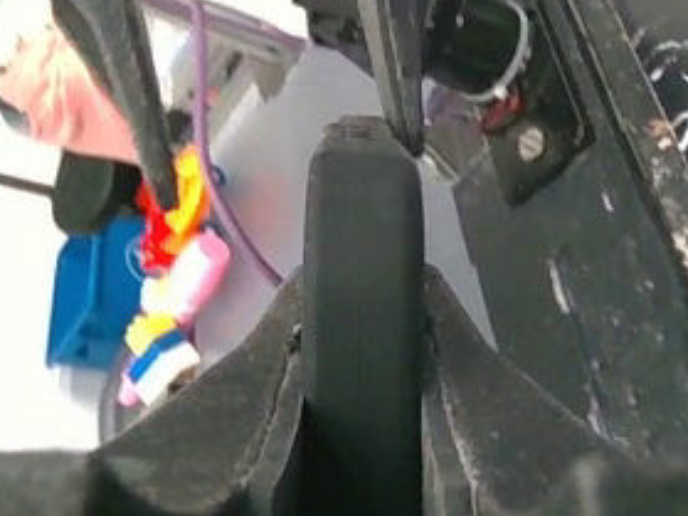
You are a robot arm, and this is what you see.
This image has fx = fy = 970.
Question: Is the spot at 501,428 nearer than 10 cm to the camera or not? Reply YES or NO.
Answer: YES

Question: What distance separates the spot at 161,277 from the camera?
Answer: It's about 94.8 cm away.

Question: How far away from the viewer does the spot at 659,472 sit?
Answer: 3.4 cm or so.

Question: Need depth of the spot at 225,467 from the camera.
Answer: Depth: 7.5 cm.

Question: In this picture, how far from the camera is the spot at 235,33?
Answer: Around 88.2 cm.

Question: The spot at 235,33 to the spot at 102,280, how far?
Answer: 151.3 cm

